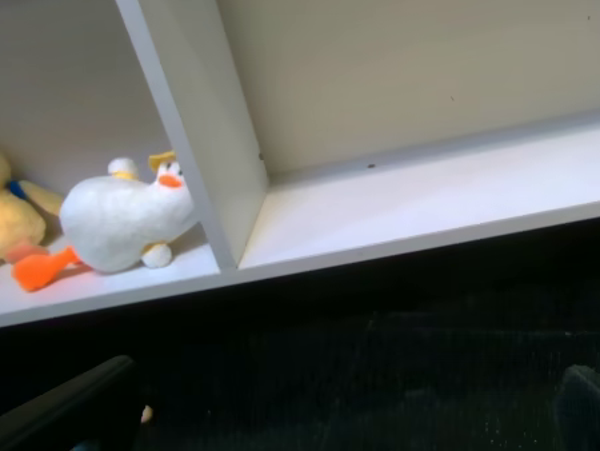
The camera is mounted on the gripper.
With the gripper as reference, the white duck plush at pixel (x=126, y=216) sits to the left.
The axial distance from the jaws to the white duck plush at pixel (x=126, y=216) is 8.8 inches.
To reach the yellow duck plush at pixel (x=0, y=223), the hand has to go left.
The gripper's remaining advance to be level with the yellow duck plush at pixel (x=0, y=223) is 11.0 inches.
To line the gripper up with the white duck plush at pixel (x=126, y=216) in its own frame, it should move 6.9 inches left and 2.9 inches down.
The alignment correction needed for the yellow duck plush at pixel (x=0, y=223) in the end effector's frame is 13.0 inches left and 4.3 inches down.
